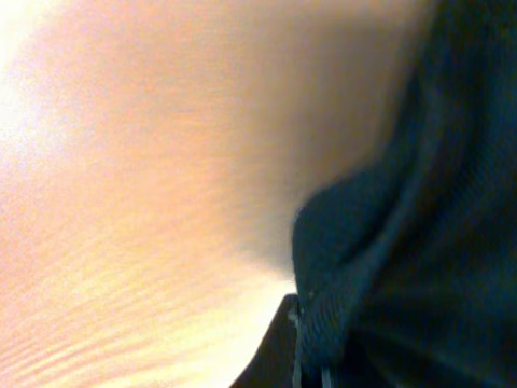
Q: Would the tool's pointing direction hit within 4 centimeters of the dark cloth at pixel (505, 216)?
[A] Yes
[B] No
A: [B] No
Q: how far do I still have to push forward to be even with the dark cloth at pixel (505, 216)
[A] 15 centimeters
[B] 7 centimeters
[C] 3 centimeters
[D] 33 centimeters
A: [C] 3 centimeters
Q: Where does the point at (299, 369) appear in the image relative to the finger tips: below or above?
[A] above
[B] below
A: [B] below
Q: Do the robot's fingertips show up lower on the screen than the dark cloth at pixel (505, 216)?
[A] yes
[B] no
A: [A] yes
